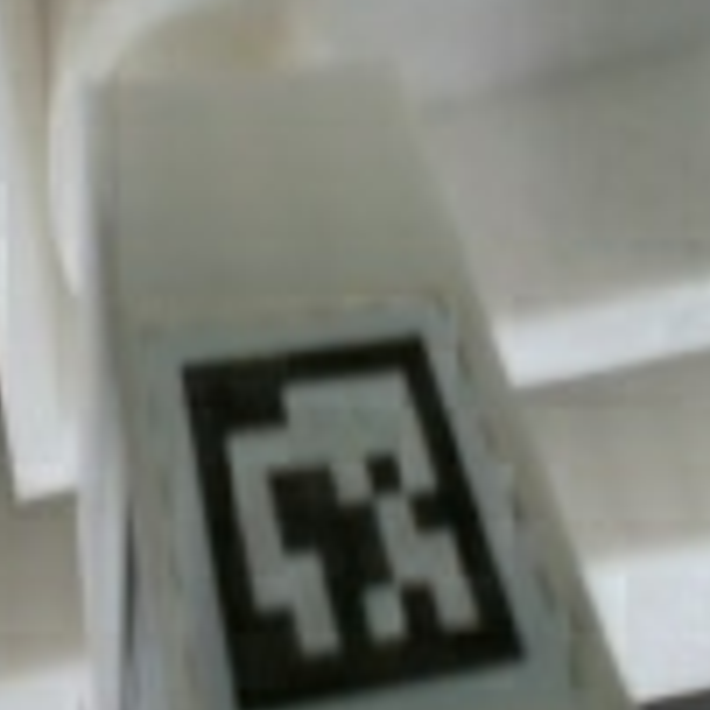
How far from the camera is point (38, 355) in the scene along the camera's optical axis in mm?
130

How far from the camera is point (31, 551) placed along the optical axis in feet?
0.517

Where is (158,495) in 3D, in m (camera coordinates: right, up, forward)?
(-0.014, -0.006, 0.079)

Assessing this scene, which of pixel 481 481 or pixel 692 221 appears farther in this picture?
pixel 692 221

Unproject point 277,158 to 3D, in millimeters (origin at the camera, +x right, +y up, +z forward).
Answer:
(-7, 10, 100)

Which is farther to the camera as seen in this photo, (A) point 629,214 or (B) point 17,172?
(A) point 629,214

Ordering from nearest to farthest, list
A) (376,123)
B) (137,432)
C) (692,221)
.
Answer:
(137,432)
(376,123)
(692,221)

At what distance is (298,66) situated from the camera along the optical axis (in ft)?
0.383

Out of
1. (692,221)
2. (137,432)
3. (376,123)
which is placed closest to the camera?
(137,432)

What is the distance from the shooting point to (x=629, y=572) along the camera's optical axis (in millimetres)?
163

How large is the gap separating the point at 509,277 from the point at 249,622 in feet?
0.265

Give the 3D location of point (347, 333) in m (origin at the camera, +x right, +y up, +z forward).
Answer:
(-0.001, 0.001, 0.090)

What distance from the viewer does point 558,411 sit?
0.541 feet

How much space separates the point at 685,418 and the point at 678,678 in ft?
0.077

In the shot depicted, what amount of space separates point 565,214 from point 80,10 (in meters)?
0.069

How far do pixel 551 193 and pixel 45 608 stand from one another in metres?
0.078

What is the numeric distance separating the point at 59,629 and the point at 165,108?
0.066 meters

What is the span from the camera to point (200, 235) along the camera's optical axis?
9.4 centimetres

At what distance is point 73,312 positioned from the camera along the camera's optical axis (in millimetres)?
130

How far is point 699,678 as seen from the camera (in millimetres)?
176

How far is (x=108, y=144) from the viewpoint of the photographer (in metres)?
0.098
